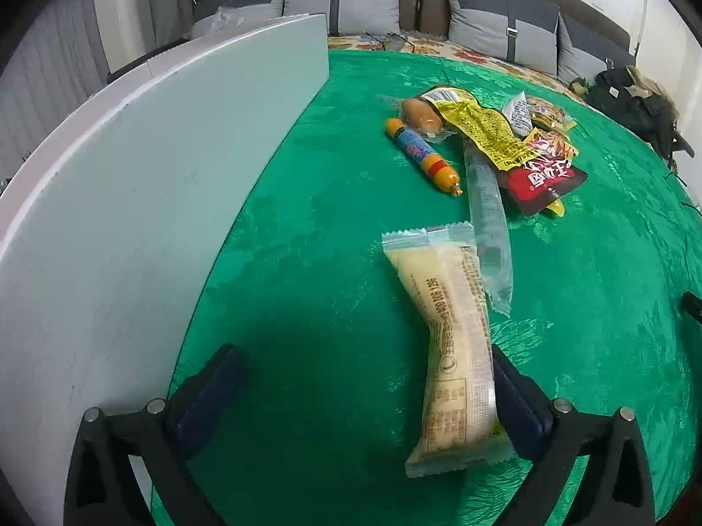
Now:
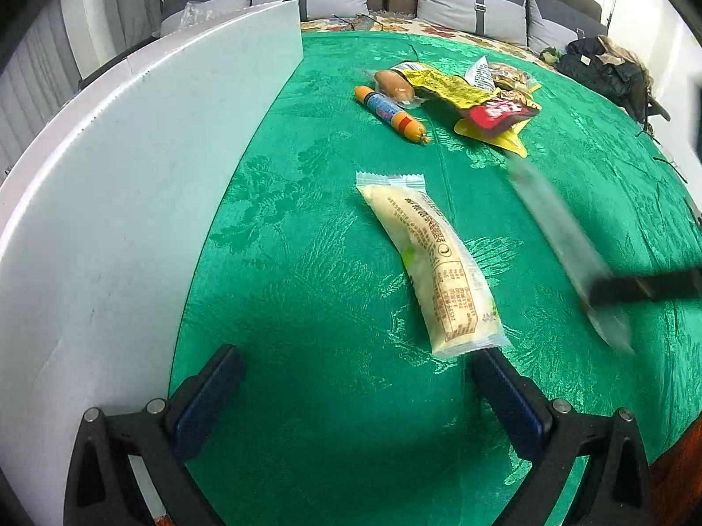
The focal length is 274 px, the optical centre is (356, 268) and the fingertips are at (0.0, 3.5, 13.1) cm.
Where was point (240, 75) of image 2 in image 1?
[259, 94]
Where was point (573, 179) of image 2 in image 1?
[607, 239]
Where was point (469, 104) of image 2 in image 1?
[509, 165]
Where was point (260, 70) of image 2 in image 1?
[280, 89]
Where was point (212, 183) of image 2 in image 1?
[216, 224]
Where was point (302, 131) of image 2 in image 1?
[319, 168]
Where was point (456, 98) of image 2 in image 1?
[494, 152]
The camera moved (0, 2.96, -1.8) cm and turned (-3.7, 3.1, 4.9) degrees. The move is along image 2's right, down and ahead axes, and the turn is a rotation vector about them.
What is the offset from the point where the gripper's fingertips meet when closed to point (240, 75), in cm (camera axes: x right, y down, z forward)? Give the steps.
Match in image 1: (259, 94)
Lens distortion: too large to triangulate
Estimated depth: about 15.2 cm
Right of the camera: about -8.6 cm
Down from the camera: about -14.3 cm
Offset = (right, down, depth) - fingertips = (-8.6, -14.3, 15.2) - (0.0, 3.5, 13.1) = (-8.6, -17.8, 2.1) cm
Between the fingers? no
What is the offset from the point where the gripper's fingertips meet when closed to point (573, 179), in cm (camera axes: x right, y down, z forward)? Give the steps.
Match in image 1: (607, 239)
Lens distortion: too large to triangulate
Estimated depth: about 18.0 cm
Right of the camera: about 19.6 cm
Down from the camera: about -8.1 cm
Offset = (right, down, depth) - fingertips = (19.6, -8.1, 18.0) - (0.0, 3.5, 13.1) = (19.6, -11.6, 4.9) cm
Between the fingers? no
